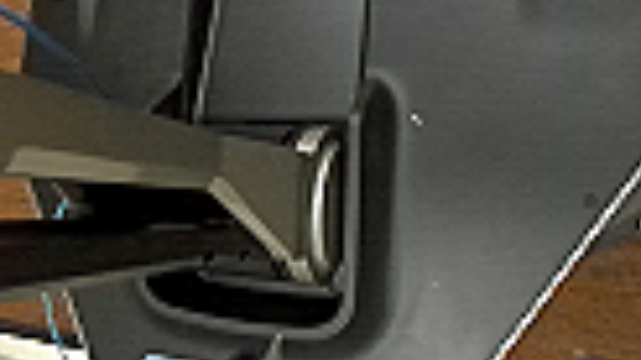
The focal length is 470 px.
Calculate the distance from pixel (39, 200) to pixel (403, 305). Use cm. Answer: That's roughly 42.4 cm.
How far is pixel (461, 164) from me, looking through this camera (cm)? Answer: About 38.3 cm from the camera.
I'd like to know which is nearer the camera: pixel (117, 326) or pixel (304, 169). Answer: I'd say pixel (304, 169).
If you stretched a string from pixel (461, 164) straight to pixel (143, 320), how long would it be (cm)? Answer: About 35.4 cm.
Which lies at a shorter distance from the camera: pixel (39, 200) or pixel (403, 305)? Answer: Pixel (403, 305) is in front.
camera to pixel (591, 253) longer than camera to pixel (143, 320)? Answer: No.
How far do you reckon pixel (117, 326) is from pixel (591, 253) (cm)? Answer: My estimate is 46.0 cm.
